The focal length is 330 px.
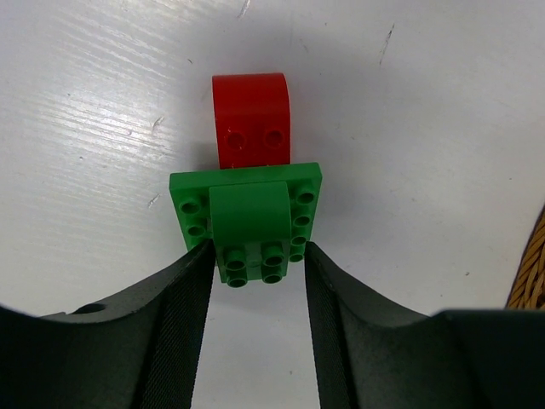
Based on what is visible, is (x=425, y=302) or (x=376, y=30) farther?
(x=425, y=302)

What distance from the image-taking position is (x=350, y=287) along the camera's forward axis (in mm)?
94

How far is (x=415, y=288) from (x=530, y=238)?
81mm

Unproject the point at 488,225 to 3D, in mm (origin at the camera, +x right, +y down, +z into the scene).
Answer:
(135, 12, 205)

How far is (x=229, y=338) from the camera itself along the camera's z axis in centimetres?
21.9

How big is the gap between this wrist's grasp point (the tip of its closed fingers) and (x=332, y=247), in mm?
64

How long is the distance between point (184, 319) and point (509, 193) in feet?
0.650

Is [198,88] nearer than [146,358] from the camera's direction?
No

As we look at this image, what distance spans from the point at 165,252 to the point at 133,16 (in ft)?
0.373

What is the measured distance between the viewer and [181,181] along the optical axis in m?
0.136

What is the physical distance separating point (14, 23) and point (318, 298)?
0.154m

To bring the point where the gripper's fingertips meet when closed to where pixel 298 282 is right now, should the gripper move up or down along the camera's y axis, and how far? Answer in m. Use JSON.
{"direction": "down", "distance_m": 0.029}

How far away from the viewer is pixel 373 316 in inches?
2.81

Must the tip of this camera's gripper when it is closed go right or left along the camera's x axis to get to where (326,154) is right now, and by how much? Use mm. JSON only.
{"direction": "right", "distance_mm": 34}

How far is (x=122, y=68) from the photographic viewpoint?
0.140 m

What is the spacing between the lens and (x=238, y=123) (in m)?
0.134

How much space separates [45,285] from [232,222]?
12.7 cm

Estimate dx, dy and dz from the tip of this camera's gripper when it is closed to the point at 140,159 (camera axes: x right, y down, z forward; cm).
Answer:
(-5.6, -4.0, 0.9)

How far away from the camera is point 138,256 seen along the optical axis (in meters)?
0.182

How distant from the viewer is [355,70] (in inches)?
6.03

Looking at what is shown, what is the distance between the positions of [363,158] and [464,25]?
7.4cm

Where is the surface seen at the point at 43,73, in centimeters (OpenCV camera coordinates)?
(-9.5, -5.5, 13.7)

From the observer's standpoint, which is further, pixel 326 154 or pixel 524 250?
pixel 524 250

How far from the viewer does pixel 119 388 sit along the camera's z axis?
0.063 m

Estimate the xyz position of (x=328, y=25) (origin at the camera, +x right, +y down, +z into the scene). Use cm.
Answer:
(2.5, -7.8, 14.3)

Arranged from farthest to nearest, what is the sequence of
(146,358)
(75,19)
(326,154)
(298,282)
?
(298,282) → (326,154) → (75,19) → (146,358)

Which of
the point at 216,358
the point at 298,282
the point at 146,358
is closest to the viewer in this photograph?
the point at 146,358
